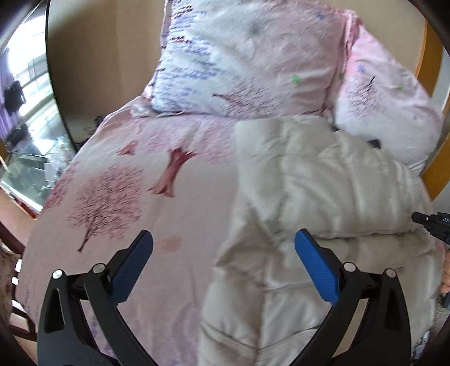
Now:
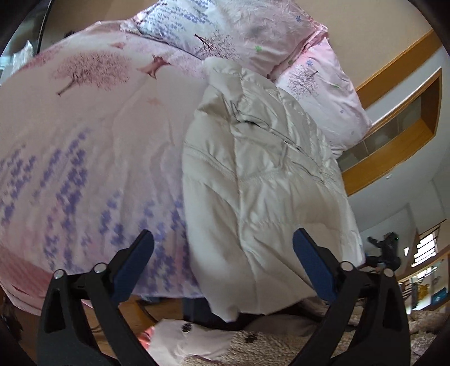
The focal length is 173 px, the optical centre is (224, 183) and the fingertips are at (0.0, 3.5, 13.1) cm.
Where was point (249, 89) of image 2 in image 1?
[294, 175]
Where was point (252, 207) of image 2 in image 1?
out of view
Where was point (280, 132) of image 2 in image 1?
[346, 231]
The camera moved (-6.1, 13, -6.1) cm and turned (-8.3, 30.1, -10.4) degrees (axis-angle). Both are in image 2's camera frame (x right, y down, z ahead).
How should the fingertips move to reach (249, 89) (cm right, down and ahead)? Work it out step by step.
In image 1: (294, 175)
Lens distortion: too large to triangulate
Depth by eye: about 26.0 cm
Right of the camera: about 4.2 cm
Down from the camera: about -16.0 cm
Offset = (right, down, depth) - fingertips = (4.2, -16.0, 26.0) - (0.0, 3.5, 13.1) = (4.2, -19.5, 12.9) cm
Between the fingers? no
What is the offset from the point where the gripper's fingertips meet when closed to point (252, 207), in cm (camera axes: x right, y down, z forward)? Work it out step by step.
In image 1: out of view, so can't triangulate
Depth by eye: about 15.4 cm
Right of the camera = (x - centre x) * depth / focal length = (252 - 224) * 15.4 / 173 = 2.5 cm
Down from the camera = (y - centre y) * depth / focal length = (207 - 183) * 15.4 / 173 = 2.1 cm
Offset = (right, down, depth) - fingertips = (2.5, 2.1, 15.4) - (0.0, 3.5, 13.1) = (2.5, -1.4, 2.3) cm
Between the fingers? no
